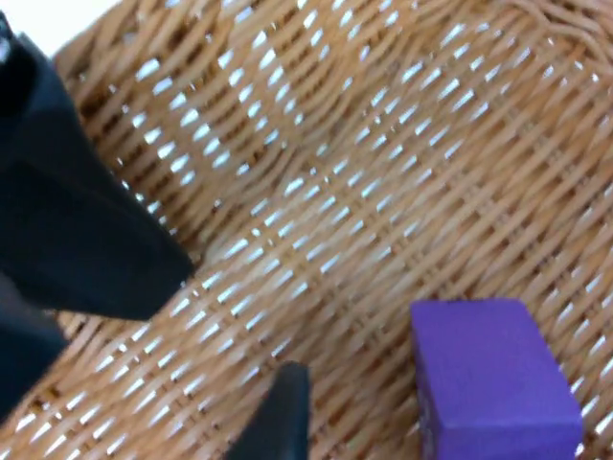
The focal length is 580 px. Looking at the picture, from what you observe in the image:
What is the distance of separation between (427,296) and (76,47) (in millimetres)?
123

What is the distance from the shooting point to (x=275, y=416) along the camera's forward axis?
0.298ft

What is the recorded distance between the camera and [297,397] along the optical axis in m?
0.10

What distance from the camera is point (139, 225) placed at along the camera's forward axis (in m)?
0.15

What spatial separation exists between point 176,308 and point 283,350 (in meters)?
0.04

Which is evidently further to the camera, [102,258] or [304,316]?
[304,316]

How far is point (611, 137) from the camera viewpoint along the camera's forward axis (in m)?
0.18

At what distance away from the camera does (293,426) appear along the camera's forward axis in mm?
87

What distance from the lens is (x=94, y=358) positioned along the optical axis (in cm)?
17.3

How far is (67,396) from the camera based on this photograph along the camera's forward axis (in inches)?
6.77

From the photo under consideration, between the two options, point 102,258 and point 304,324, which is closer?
point 102,258

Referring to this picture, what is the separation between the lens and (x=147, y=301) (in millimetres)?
156

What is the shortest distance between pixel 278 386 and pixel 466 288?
0.281 ft

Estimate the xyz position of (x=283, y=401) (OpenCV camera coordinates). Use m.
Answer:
(-0.004, 0.025, 0.096)

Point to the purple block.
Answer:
(488, 379)

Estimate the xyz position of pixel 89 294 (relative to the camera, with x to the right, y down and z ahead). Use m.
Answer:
(-0.053, 0.012, 0.145)

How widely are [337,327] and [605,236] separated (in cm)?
8.2
